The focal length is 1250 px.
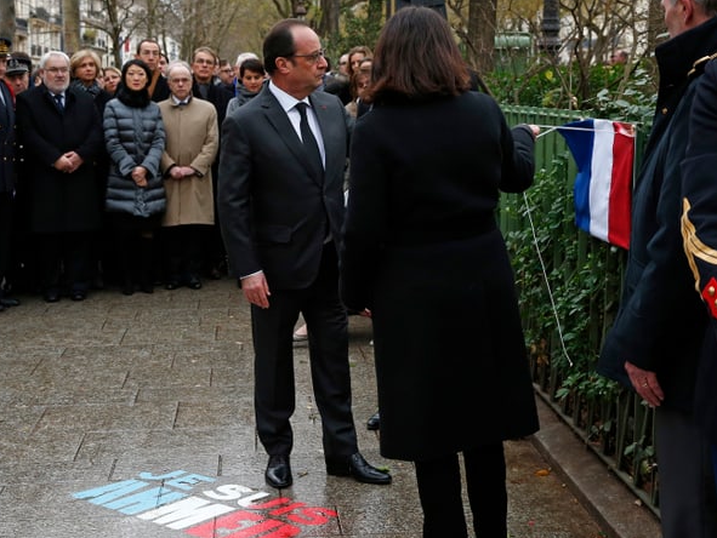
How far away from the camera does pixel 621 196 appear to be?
203 inches

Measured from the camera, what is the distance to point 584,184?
5.57 metres

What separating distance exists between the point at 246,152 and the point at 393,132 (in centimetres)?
163

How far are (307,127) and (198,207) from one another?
6.04m

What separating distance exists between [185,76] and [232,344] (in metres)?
3.31

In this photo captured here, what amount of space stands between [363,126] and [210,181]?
7760 mm

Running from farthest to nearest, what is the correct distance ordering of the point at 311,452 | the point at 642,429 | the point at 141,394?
1. the point at 141,394
2. the point at 311,452
3. the point at 642,429

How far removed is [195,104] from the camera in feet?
37.9

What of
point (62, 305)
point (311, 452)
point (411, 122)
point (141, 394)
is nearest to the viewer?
point (411, 122)

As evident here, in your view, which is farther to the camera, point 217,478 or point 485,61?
point 485,61

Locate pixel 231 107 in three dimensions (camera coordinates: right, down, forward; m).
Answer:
(-1.11, -1.41, 10.91)

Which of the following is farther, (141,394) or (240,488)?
(141,394)

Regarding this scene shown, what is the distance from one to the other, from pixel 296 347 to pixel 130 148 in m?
3.12

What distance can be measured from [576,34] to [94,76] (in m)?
6.01

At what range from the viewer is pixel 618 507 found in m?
5.16

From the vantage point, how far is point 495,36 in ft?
38.9

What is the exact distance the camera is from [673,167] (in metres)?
3.18

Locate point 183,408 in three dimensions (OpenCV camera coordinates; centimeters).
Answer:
(-101, 81, 724)

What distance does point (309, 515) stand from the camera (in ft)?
17.7

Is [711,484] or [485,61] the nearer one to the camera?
[711,484]

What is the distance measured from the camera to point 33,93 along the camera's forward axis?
36.0 feet

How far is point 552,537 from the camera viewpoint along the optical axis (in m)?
5.11

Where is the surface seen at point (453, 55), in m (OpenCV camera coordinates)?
(0.30, -0.69, 4.01)
